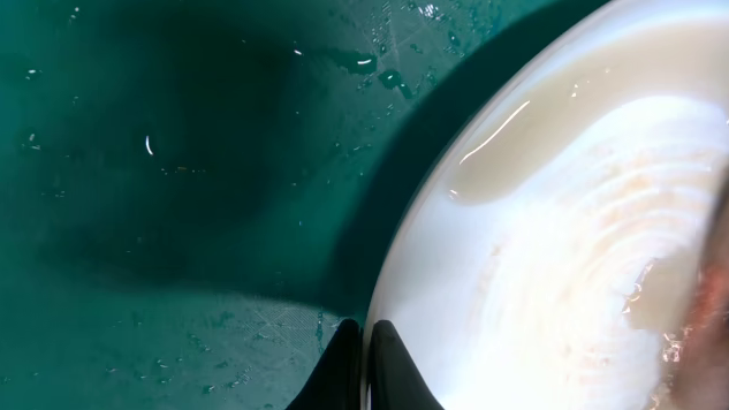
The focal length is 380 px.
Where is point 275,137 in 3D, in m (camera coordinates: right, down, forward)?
(-0.020, -0.015, 0.084)

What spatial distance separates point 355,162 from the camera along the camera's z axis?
0.089 metres

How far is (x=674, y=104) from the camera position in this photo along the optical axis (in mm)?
99

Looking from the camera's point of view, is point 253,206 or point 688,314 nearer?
point 253,206

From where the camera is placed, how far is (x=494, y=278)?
0.108 metres

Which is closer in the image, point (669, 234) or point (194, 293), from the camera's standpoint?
point (194, 293)

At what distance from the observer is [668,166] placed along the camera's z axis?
106mm

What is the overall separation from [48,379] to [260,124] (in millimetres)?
84

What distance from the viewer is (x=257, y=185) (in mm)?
87

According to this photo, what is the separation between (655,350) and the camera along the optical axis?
0.434 ft

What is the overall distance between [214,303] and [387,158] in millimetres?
57

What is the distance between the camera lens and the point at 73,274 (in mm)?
86

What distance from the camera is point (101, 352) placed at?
3.68 inches

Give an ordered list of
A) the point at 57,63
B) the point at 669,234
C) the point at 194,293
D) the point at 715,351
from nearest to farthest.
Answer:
the point at 57,63 < the point at 194,293 < the point at 669,234 < the point at 715,351

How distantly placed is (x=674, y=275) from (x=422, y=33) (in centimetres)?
11.5

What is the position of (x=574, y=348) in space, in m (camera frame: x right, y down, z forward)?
(0.070, 0.048, 0.124)

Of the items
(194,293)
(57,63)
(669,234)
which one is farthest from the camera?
(669,234)

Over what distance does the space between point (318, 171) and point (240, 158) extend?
0.058ft

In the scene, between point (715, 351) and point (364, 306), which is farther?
point (715, 351)

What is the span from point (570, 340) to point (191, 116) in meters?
0.130

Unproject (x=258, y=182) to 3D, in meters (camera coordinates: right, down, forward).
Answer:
(-0.024, -0.005, 0.086)

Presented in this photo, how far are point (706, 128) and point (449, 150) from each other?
0.251ft

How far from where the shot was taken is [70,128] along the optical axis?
76mm
